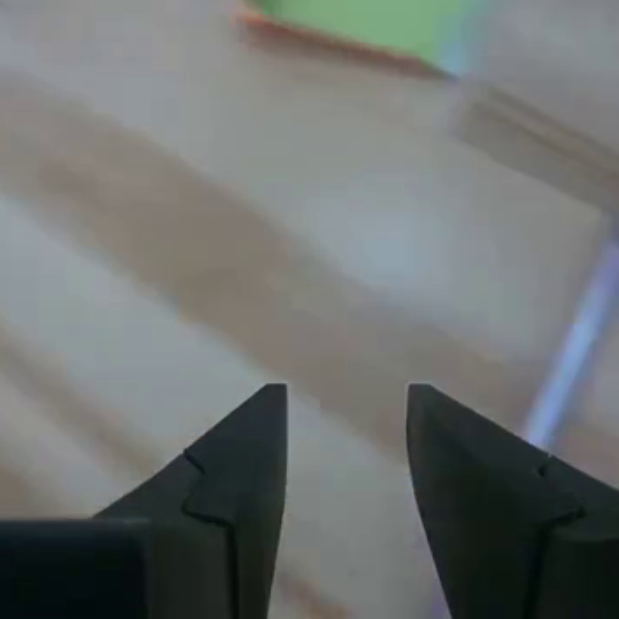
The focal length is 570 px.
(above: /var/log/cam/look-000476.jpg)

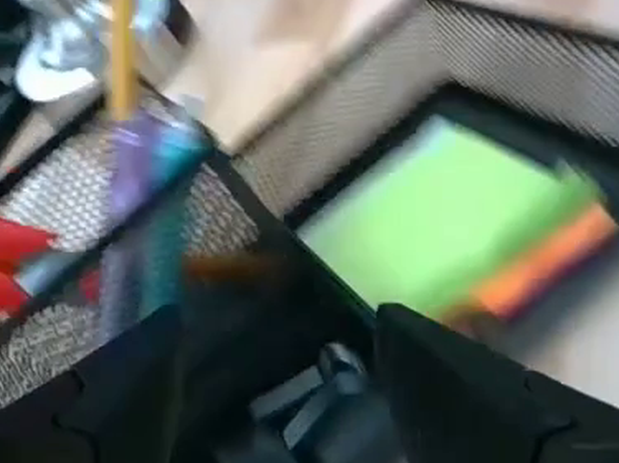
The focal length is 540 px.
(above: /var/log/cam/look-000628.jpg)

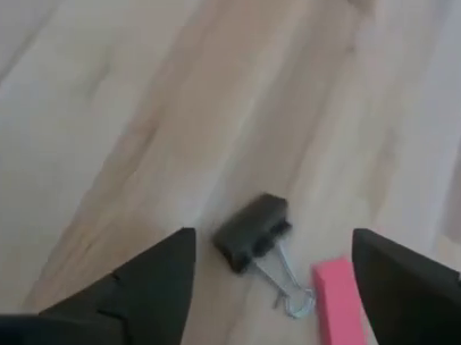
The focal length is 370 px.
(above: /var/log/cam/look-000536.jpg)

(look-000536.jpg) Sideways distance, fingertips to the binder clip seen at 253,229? Left: 0.5 cm.
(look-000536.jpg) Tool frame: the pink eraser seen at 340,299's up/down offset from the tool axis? Down: 6.2 cm.
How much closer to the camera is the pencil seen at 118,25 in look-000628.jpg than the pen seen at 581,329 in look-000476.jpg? 4.4 cm.
